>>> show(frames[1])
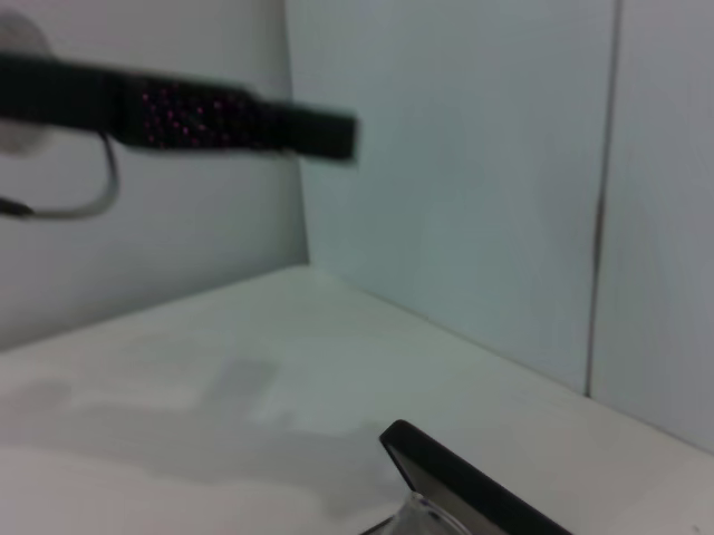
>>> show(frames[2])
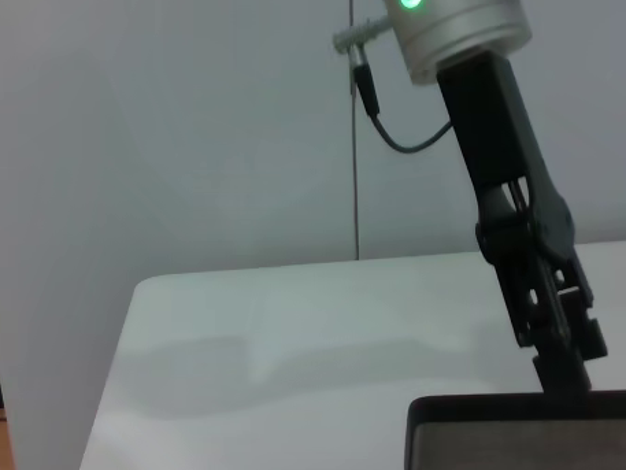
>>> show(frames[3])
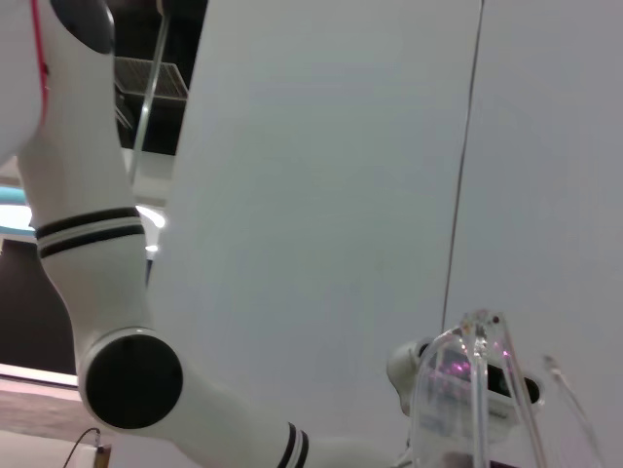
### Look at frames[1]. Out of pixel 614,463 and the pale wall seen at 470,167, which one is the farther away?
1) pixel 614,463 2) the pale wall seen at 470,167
2)

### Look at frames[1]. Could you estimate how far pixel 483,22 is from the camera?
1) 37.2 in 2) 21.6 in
2)

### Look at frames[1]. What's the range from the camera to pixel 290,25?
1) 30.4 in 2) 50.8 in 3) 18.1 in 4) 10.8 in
1)

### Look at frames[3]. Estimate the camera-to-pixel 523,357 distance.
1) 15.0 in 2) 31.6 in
2)

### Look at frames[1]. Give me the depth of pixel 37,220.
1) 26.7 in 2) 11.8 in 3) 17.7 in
1)

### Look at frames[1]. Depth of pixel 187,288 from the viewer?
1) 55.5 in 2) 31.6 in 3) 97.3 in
2)

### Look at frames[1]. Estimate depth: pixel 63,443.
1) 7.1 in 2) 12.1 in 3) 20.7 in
3)

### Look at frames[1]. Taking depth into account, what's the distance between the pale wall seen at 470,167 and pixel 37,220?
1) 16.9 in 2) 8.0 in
1)

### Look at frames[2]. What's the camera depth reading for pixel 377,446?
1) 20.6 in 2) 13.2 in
1)

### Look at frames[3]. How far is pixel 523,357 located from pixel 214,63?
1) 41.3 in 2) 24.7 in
2)

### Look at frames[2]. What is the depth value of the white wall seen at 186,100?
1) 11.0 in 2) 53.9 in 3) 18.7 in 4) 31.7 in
4)

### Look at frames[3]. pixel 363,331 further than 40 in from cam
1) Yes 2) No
2)

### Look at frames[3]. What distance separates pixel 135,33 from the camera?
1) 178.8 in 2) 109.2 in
1)

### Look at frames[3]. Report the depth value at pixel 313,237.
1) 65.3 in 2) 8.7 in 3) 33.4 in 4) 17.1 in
3)

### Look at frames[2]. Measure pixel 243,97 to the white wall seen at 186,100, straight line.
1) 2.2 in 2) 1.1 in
1)

